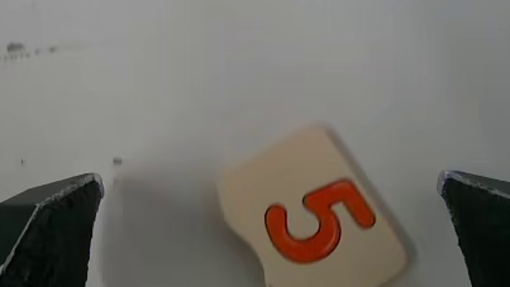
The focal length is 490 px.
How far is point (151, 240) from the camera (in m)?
0.103
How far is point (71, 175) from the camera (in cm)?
10.9
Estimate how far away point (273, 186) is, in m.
0.104
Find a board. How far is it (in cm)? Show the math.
Location: (295, 201)
Endpoints: (258, 257), (369, 192)
Apparent size = sqrt((369 - 258)^2 + (257 - 192)^2) = 129 px
True size: about 2.7 cm
Depth = focal length * true size / apparent size = 490 * 2.7 / 129 = 10.3 cm
